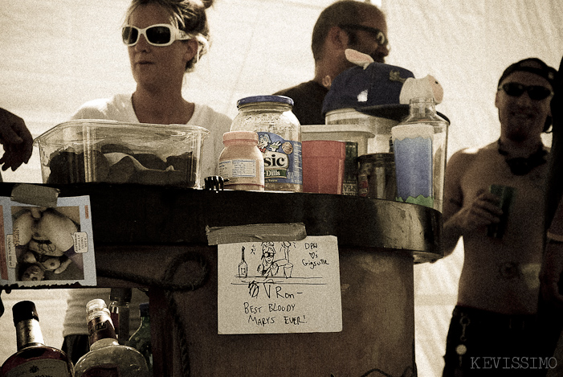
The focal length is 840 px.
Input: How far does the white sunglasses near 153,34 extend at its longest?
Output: About 16.0 centimeters
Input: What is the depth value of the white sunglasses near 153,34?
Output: About 192.2 centimeters
